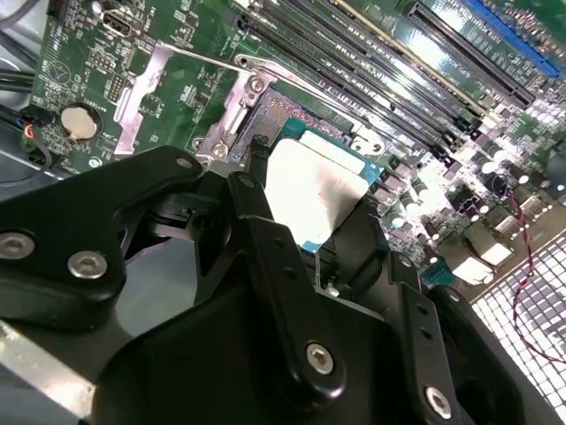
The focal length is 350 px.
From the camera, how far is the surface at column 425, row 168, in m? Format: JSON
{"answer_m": 0.226}
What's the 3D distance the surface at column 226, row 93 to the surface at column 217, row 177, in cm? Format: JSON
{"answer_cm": 10.3}
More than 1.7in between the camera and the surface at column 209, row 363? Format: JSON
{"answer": true}
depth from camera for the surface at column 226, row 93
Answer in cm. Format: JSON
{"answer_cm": 20.0}
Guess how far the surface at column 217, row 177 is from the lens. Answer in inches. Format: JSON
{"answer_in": 4.5}
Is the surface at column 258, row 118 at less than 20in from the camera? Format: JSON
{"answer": true}
